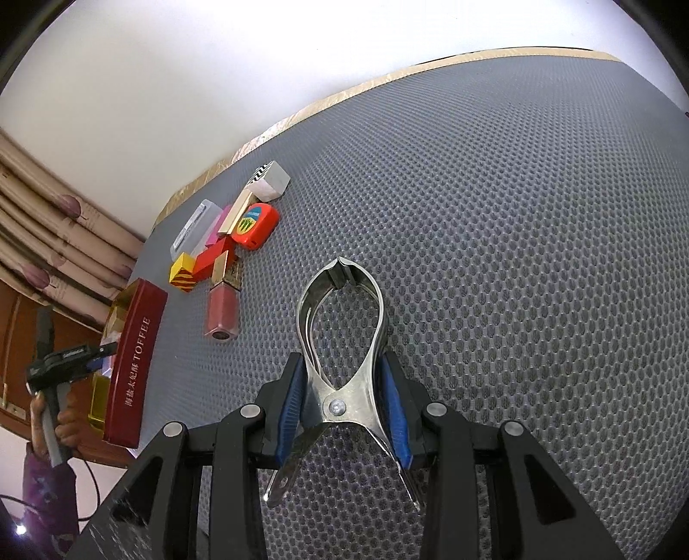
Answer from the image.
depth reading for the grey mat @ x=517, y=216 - 0.128 m
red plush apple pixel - not visible
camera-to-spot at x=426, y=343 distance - 0.129 m
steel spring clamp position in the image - x=342, y=340
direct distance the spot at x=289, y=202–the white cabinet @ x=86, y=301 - not in view
